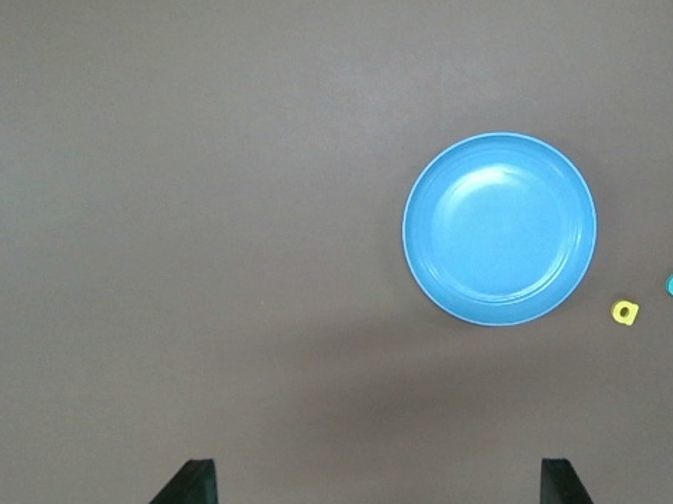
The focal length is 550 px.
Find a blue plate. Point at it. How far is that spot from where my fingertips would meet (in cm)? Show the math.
Where the fingertips would meet: pixel (380, 471), depth: about 16.4 cm
Blue plate: pixel (500, 231), depth: about 57.5 cm
Ahead = object depth - fingertip depth = 57.5 - 16.4 = 41.1 cm
Right of the fingertips: about 10.0 cm
Down from the fingertips: about -9.6 cm
Total distance = sqrt(ahead^2 + right^2 + down^2) = sqrt(41.1^2 + 10.0^2 + (-9.6)^2) = 43.4 cm
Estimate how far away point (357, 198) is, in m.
0.58
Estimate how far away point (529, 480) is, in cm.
62.0
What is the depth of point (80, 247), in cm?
58.4
